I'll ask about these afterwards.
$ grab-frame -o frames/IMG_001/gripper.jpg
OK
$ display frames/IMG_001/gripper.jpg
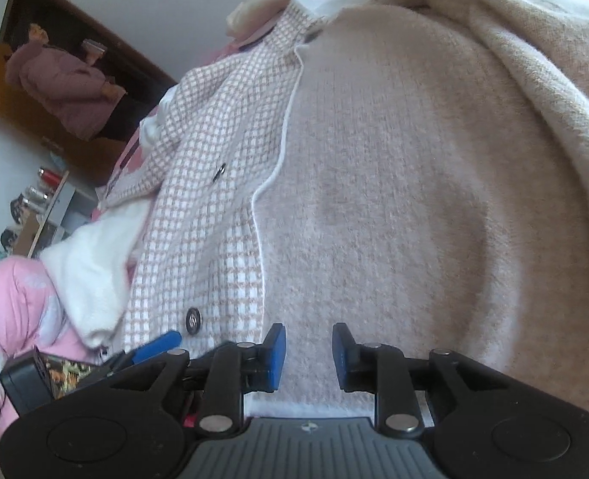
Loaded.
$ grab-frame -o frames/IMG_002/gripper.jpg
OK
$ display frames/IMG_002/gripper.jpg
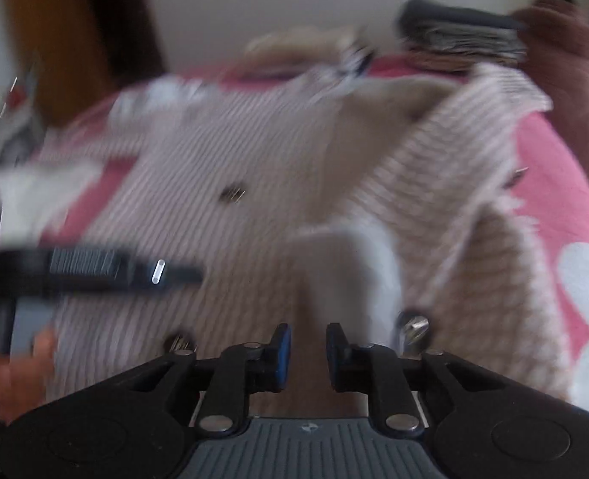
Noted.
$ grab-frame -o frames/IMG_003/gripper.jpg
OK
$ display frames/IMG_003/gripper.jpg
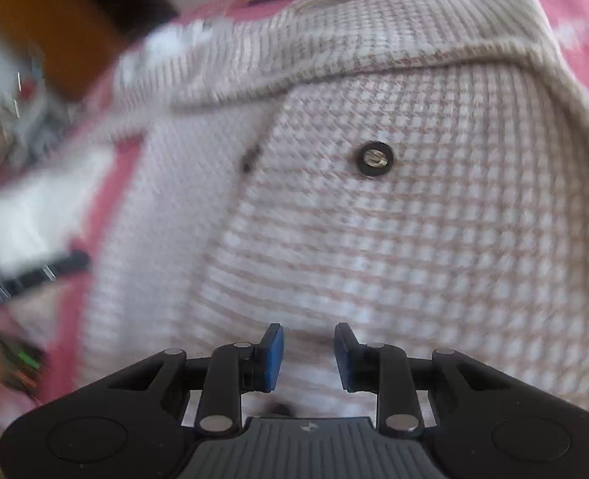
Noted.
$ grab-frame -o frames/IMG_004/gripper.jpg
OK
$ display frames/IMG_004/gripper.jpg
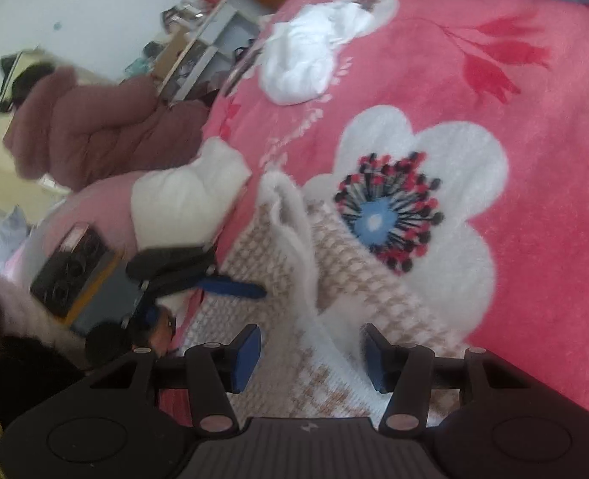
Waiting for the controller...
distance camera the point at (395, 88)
27.1 cm

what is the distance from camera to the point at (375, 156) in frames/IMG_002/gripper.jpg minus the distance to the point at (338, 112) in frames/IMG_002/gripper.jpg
-9.7 cm

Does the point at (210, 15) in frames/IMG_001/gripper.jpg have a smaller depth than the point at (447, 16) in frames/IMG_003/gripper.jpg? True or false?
False

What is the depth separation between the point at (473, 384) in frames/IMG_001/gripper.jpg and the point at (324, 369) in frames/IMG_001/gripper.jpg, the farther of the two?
12.3 cm

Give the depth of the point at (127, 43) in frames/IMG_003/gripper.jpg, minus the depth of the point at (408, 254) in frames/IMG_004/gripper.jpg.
173.1 cm

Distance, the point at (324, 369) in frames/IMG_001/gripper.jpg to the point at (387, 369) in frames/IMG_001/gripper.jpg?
12.0 cm

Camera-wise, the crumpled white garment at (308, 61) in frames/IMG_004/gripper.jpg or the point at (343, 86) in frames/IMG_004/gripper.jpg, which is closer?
The point at (343, 86) in frames/IMG_004/gripper.jpg

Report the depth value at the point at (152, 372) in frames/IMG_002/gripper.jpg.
7.3 cm

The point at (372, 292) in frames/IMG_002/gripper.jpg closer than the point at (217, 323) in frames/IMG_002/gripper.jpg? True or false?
True

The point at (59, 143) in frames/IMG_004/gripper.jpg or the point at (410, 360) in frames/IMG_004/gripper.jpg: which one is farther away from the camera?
The point at (59, 143) in frames/IMG_004/gripper.jpg

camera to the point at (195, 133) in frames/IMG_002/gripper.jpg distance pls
44.8 cm

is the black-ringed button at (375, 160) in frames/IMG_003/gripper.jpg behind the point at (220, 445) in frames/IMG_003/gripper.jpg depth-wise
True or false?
True

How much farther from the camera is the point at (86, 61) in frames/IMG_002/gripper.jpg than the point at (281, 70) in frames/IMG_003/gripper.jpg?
142.1 cm

